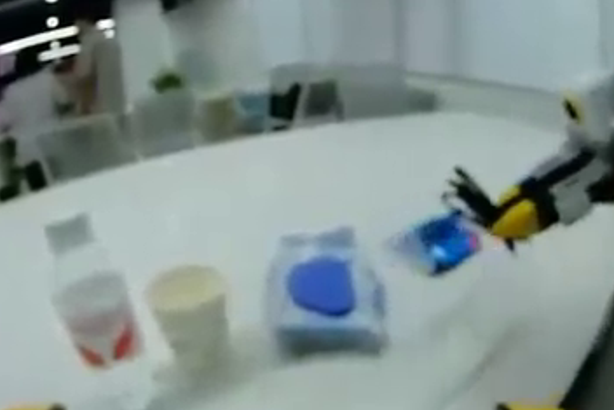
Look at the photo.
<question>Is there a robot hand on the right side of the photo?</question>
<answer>Yes, there is.</answer>
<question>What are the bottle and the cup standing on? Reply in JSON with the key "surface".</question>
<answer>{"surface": "white table"}</answer>
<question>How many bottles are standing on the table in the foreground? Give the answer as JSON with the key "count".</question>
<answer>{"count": 1}</answer>
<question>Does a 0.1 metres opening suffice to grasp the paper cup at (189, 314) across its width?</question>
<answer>Yes.</answer>
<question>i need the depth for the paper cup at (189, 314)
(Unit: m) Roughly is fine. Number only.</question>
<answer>0.29</answer>
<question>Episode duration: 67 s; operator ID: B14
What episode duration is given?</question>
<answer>The episode duration is 67 s.</answer>
